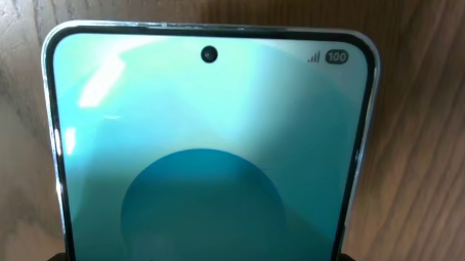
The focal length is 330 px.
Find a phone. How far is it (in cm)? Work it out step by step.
Location: (209, 116)
Opposite edges: (56, 181), (355, 181)
Apparent span = 355 − 56 = 299 px
Real span ≈ 7.2 cm
Depth = focal length × real span ÷ apparent span = 330 × 7.2 ÷ 299 = 7.9 cm
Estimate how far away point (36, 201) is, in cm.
19.0
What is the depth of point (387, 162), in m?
0.205
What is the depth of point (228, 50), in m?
0.070
